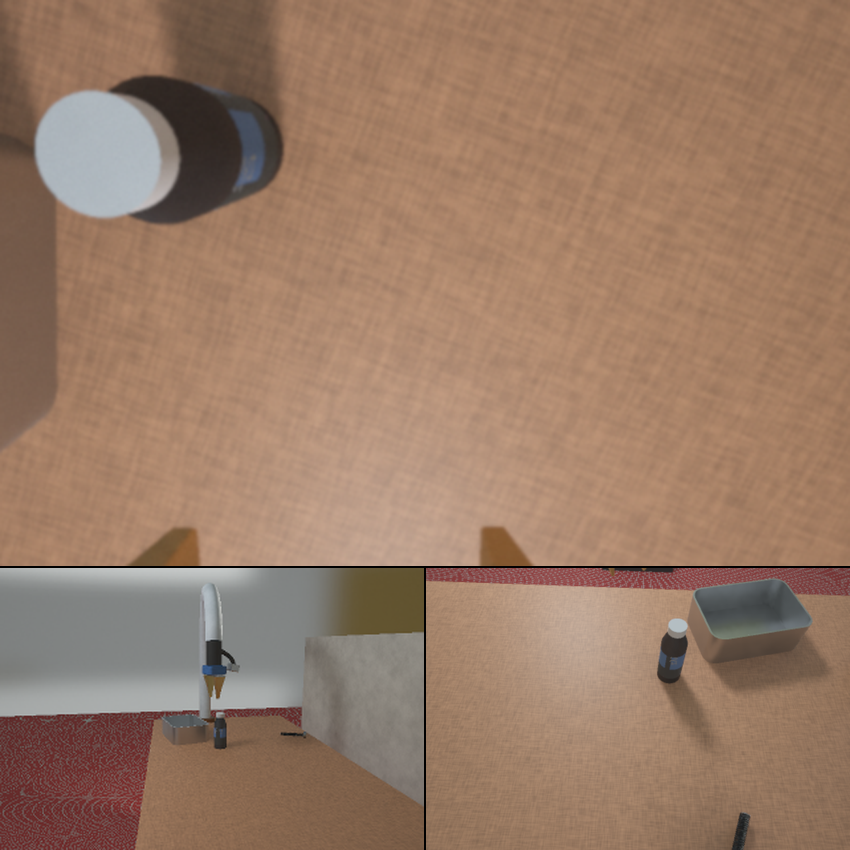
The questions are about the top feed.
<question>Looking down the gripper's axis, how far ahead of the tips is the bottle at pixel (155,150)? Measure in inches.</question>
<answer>2.6</answer>
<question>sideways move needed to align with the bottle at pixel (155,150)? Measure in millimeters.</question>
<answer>left by 50</answer>
